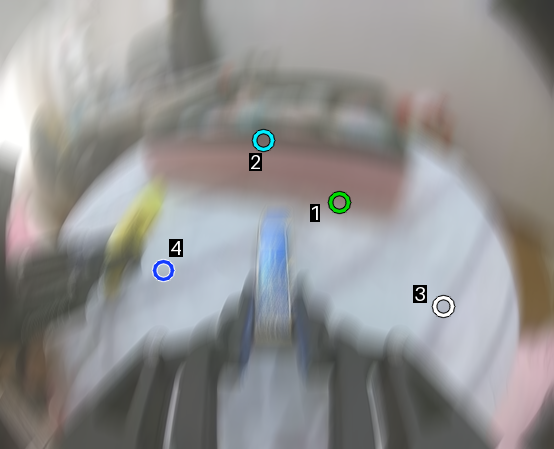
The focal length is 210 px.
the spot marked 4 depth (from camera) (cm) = 13.9
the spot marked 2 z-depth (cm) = 15.8
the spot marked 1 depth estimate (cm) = 16.8
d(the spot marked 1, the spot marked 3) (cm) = 11.4
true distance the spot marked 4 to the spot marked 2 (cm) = 12.5
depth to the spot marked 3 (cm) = 10.0
